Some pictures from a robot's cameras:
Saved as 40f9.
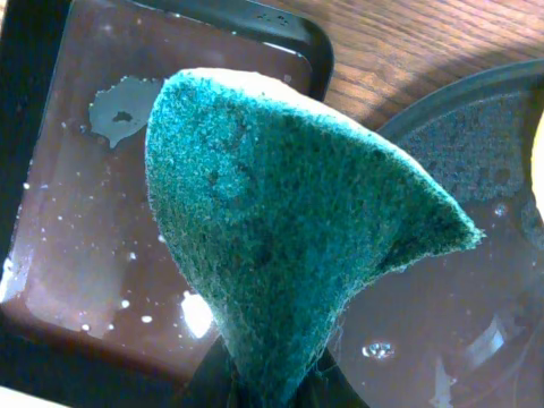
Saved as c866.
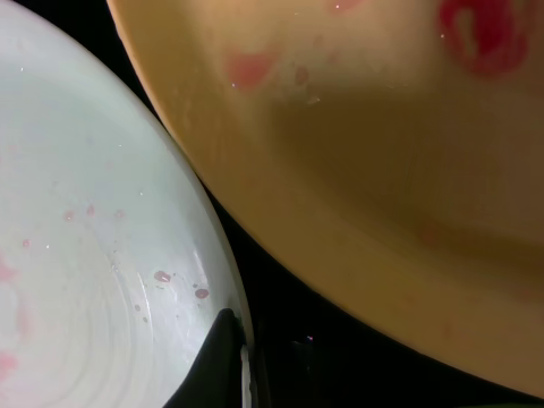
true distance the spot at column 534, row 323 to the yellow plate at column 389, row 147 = 44mm.
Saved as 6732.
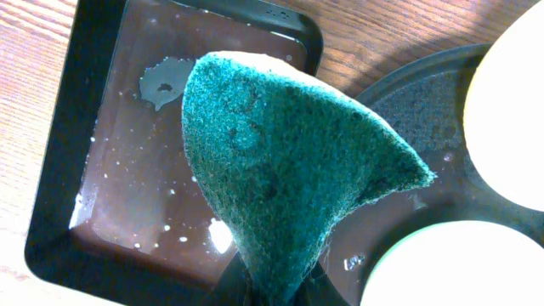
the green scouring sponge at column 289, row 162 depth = 63mm.
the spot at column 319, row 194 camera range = 64mm.
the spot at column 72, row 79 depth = 224mm.
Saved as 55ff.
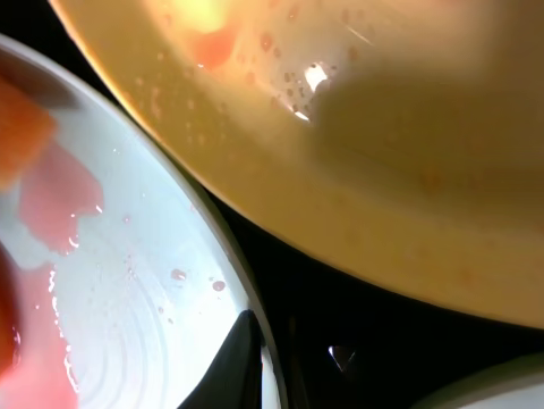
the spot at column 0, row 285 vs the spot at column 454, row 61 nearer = The spot at column 454, row 61.
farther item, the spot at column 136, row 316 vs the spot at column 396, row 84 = The spot at column 136, row 316.
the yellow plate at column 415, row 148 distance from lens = 76mm.
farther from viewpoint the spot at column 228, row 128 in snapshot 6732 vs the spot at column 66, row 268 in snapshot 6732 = The spot at column 66, row 268 in snapshot 6732.
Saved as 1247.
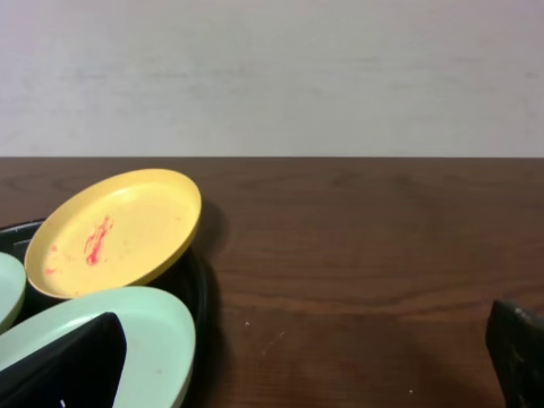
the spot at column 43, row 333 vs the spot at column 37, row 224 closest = The spot at column 43, row 333.
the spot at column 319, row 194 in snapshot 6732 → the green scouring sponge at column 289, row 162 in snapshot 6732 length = 10mm.
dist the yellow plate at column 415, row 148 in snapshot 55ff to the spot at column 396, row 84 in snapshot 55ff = 13mm.
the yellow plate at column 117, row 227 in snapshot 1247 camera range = 417mm.
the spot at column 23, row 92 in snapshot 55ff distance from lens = 98mm.
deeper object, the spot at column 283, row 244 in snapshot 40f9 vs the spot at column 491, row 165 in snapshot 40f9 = The spot at column 491, row 165 in snapshot 40f9.
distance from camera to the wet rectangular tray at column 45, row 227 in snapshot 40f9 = 257mm.
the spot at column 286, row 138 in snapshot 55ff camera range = 83mm.
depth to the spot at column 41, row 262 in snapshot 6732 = 239mm.
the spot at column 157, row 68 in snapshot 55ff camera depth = 87mm.
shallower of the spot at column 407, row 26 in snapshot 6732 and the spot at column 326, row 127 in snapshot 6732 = The spot at column 326, row 127 in snapshot 6732.
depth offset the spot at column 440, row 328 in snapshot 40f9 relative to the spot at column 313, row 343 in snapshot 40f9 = 195mm.
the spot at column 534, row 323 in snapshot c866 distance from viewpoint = 75mm.
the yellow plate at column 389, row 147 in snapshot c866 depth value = 76mm.
